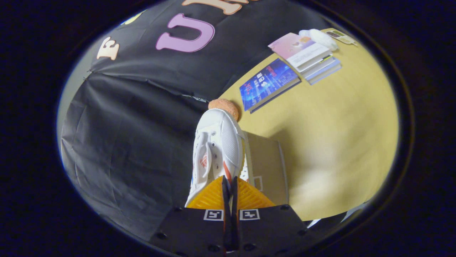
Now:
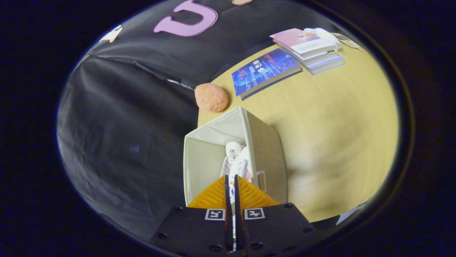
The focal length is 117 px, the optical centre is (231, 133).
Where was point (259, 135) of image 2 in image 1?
[260, 150]
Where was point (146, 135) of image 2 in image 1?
[169, 148]
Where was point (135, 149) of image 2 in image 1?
[160, 161]
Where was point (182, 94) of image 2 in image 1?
[198, 107]
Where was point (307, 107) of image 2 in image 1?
[306, 119]
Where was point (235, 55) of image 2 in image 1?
[240, 67]
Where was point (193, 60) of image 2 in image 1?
[202, 75]
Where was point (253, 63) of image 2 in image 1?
[256, 77]
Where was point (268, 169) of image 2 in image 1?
[266, 174]
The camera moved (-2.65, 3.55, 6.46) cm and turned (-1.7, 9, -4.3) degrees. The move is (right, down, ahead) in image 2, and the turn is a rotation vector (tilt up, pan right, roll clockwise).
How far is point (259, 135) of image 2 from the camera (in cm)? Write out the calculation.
In image 1: (260, 150)
Lens distortion: small
Corrected for the turn = (260, 150) rotated by (1.7, -9, 4.3) degrees = (240, 147)
Disparity in x = 240 − 259 = -19 px
Pixels from centre = 240 − 231 = 9 px
Depth = (focal length × move right − pixels from centre × move ahead) / disparity = (117 × (-2.65) − 9 × 6.46) / (-19) = (-310.05 − 58.14) / (-19) = -368.19 / (-19) = 19.4 cm
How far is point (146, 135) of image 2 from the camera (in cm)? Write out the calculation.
In image 1: (169, 148)
Lens distortion: too large to triangulate
Depth ≈ 48.4 cm
